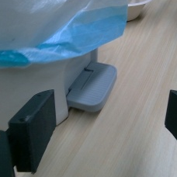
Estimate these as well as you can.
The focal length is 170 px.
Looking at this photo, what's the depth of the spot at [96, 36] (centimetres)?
13.4
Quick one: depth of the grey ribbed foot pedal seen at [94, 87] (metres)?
0.184
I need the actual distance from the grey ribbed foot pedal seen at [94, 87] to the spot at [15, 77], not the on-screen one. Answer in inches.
3.3
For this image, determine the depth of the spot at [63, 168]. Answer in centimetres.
15.5
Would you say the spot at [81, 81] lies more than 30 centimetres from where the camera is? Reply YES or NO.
NO
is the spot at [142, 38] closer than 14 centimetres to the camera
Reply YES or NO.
NO
